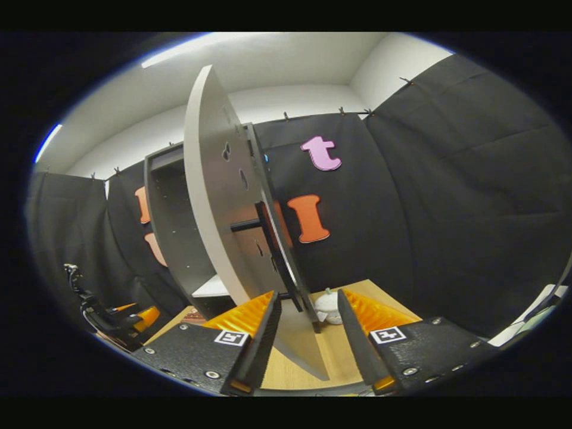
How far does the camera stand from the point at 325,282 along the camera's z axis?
3.118 feet

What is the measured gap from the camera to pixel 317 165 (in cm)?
97.2

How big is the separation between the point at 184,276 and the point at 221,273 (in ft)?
1.760

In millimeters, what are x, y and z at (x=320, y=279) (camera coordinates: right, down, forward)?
(190, 419, 954)

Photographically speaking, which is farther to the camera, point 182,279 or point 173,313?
point 173,313

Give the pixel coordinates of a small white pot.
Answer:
(329, 307)

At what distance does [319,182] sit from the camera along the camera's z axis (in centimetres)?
96.6

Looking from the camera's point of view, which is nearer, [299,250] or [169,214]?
[169,214]

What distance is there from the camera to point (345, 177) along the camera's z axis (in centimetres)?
95.0

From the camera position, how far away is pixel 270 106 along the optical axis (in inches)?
43.61

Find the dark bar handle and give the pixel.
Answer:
(274,250)

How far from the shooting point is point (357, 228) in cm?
93.5

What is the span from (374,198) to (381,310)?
3.126 feet

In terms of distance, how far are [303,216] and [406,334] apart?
911mm

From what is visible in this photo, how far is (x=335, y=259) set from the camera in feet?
3.107

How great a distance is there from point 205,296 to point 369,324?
2.125 feet

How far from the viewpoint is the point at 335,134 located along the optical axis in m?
0.967

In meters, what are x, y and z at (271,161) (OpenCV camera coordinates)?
(-0.089, -0.348, 0.996)
